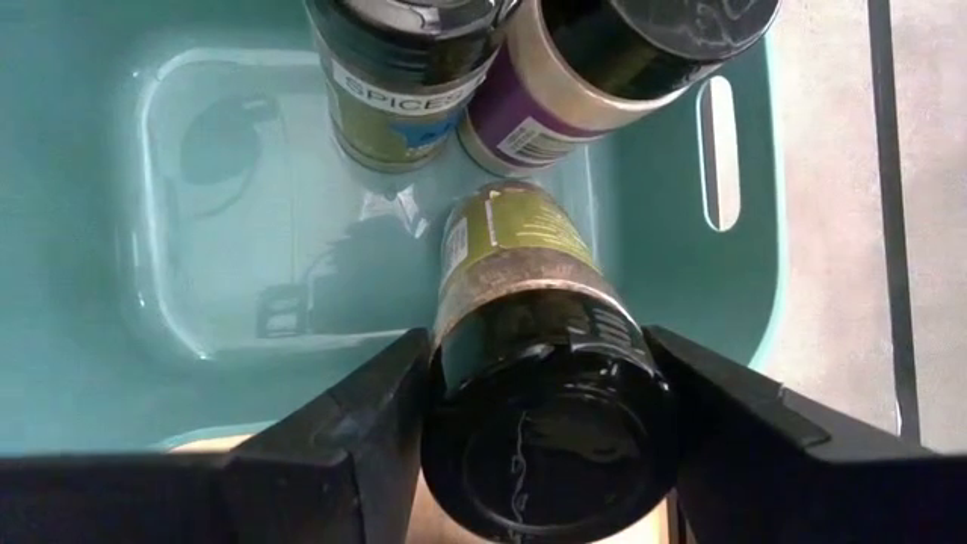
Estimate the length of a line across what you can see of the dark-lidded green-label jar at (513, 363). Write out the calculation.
Physical span: about 3.8 cm
Endpoints: (432, 363), (654, 363)
Span in pixels = 654 - 432 = 222 px
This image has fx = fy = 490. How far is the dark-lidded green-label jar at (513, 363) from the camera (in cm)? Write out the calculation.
Distance = focal length * physical span / span in pixels = 490 * 3.8 / 222 = 8.4 cm
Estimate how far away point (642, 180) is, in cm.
18.8
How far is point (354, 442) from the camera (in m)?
0.06
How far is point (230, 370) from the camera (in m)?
0.17
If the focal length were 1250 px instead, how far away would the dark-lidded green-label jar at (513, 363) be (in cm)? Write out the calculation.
Distance = focal length * physical span / span in pixels = 1250 * 3.8 / 222 = 21.4 cm
